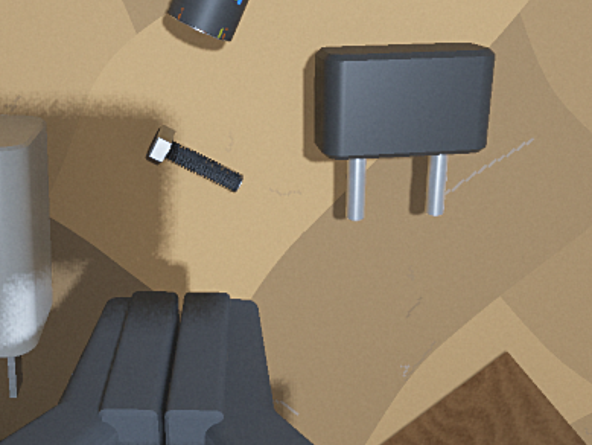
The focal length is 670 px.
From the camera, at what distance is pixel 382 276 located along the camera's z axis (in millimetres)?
173

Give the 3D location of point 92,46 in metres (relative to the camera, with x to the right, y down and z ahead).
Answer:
(-0.044, -0.038, 0.140)

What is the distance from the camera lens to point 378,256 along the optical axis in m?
0.170

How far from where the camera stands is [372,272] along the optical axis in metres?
0.172

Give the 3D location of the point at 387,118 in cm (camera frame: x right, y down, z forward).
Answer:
(1.9, -2.2, 14.0)

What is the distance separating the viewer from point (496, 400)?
0.177 meters

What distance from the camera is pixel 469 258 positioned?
0.573ft

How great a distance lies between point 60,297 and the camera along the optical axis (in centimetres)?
16.0

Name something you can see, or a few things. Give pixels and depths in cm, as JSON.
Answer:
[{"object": "charger", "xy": [402, 108], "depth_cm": 14.0}, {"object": "bolt", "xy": [190, 160], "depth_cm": 14.7}]

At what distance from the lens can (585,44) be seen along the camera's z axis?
0.159 meters

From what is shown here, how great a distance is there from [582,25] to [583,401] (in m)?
0.106

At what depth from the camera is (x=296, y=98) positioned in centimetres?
15.2
